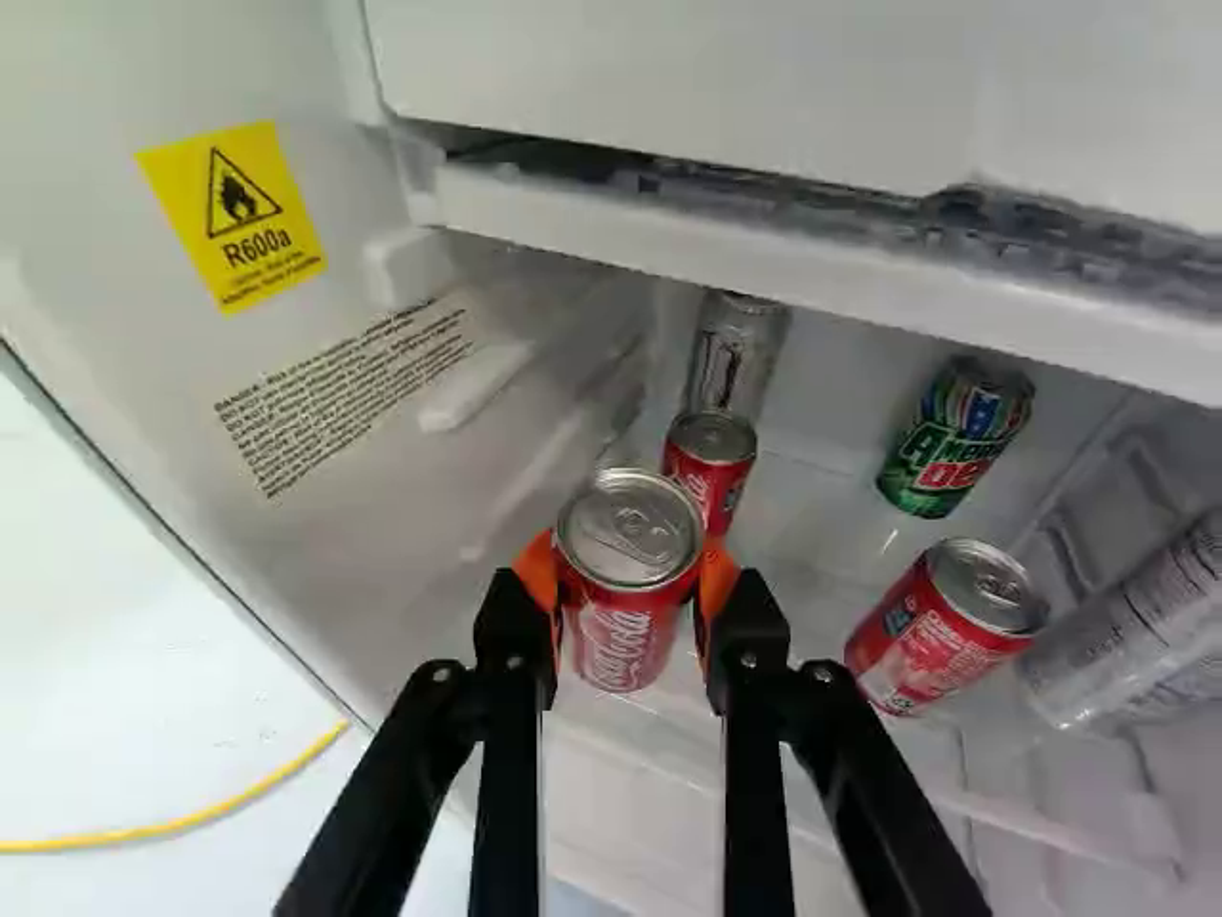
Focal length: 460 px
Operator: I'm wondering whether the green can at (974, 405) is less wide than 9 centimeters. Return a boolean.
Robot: True
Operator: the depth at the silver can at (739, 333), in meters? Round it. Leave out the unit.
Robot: 0.31
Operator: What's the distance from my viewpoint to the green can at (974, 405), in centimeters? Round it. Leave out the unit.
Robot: 31
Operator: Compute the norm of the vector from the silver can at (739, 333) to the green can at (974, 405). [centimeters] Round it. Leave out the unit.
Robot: 17
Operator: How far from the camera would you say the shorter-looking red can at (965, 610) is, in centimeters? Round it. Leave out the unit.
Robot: 21
